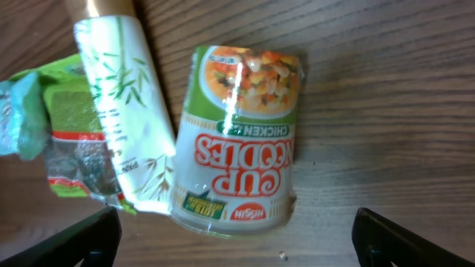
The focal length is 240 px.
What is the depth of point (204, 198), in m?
0.142
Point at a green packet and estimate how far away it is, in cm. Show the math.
Pixel: (82, 173)
Endpoints: (44, 65), (92, 197)
Apparent span = sqrt((92 - 44)^2 + (197 - 65)^2) = 140 px
Real span ≈ 14.3 cm
Depth = focal length * real span / apparent span = 240 * 14.3 / 140 = 24.5 cm
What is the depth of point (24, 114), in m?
0.226
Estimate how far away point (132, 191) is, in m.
0.212
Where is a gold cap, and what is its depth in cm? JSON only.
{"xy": [91, 11], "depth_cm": 17.5}
